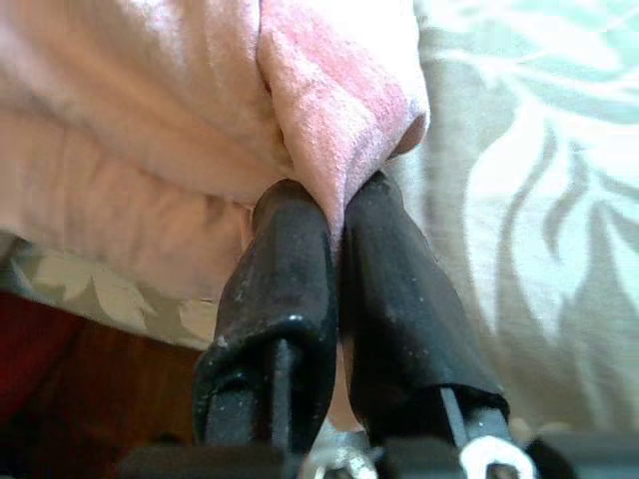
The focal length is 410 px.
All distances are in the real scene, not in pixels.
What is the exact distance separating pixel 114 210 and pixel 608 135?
184 mm

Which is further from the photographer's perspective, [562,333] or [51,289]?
[51,289]

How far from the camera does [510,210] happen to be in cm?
14.5

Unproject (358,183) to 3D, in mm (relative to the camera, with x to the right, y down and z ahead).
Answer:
(8, -10, 74)

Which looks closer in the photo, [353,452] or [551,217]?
[353,452]

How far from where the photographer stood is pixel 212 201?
12.7 cm

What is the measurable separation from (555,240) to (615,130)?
1.88 inches

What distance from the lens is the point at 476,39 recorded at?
155 millimetres

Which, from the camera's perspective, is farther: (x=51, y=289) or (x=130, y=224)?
(x=51, y=289)

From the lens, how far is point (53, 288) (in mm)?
207

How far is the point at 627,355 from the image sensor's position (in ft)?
0.473

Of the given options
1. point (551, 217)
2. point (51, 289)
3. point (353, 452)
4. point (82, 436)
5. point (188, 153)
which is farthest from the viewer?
point (82, 436)

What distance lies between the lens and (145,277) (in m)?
0.156

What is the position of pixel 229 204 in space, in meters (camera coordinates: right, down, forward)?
(-0.027, -0.010, 0.123)

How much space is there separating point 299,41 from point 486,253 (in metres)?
0.106

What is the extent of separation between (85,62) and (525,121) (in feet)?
0.495

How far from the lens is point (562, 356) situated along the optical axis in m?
0.149

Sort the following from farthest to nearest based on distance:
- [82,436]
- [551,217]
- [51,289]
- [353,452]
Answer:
[82,436], [51,289], [551,217], [353,452]

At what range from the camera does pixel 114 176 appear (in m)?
0.143

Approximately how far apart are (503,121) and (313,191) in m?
0.112

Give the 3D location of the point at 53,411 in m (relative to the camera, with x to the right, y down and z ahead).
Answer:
(-0.563, 0.376, 0.854)

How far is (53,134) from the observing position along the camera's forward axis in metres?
0.146

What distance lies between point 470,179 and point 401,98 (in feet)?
0.222
